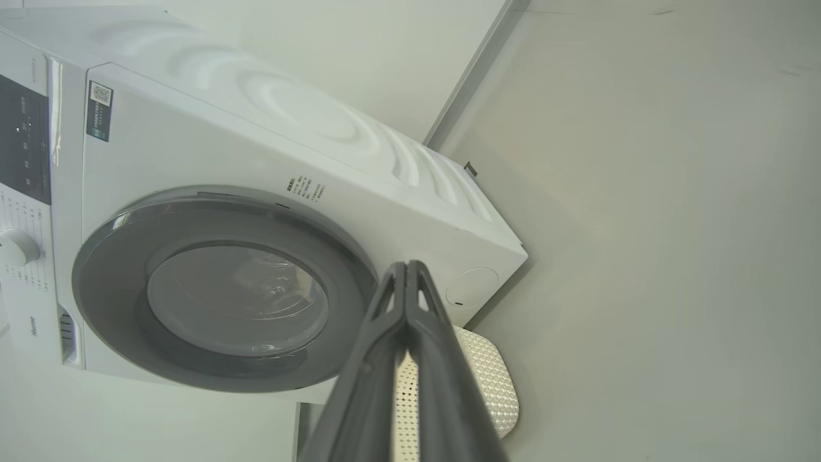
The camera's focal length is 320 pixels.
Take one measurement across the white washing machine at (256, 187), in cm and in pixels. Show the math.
Physical size ≈ 62.5 cm
Edges: (230, 391), (272, 66)
Size in pixels = √((272 − 230)² + (391 − 66)²) = 328 px
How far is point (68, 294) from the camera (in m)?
0.46
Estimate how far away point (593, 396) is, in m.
0.44
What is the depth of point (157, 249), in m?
0.44
